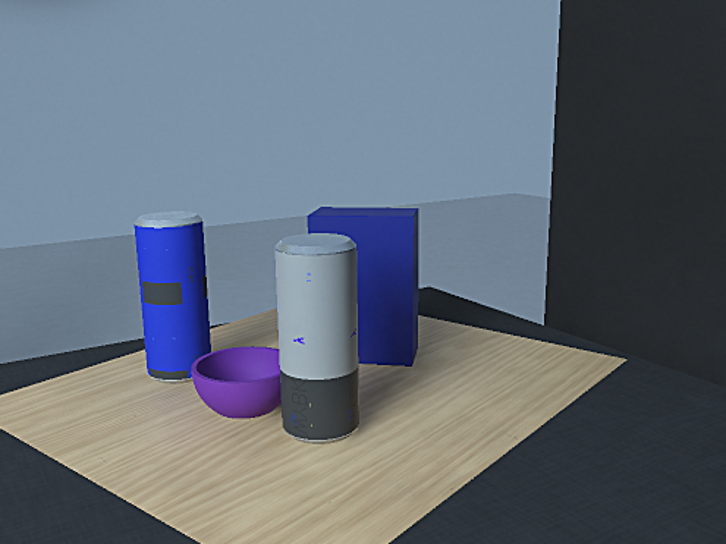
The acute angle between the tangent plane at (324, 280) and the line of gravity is 0 degrees.
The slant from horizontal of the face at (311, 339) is 90 degrees.
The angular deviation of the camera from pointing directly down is 77 degrees.
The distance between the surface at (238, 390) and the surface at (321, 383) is 7 centimeters.
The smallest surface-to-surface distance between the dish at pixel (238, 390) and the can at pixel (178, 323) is 3 centimeters.
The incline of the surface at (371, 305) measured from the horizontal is 90 degrees.
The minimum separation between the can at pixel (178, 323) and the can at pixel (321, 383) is 11 centimeters.
